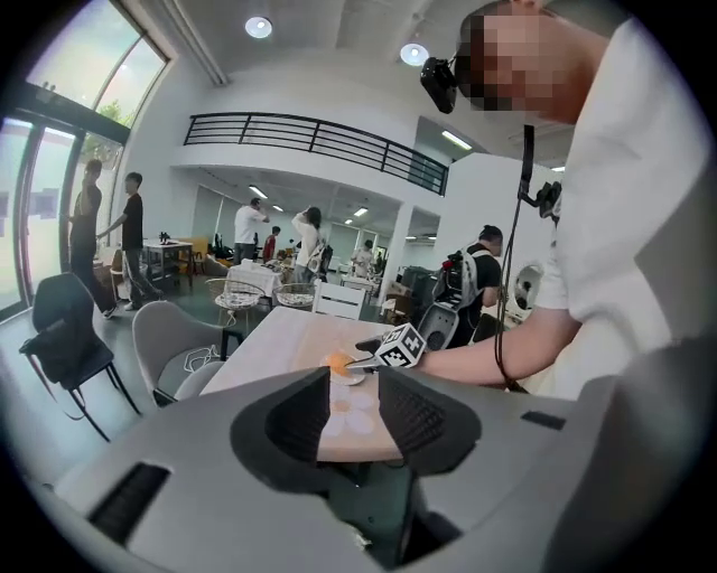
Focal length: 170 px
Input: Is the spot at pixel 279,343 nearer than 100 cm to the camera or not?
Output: yes
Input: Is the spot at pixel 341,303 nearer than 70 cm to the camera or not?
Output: no
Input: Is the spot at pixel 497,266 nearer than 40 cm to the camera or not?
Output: no
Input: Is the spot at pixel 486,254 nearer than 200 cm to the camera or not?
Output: yes
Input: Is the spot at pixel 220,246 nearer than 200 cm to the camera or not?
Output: no
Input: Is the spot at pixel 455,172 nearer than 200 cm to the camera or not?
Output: no
